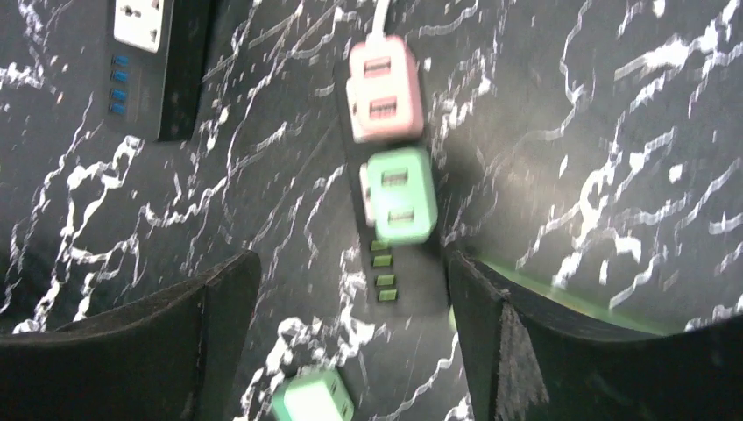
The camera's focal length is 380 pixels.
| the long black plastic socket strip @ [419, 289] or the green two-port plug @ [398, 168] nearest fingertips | green two-port plug |
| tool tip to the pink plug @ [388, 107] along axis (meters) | 0.062 |
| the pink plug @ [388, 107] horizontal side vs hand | right |
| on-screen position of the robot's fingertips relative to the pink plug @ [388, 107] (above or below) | below |
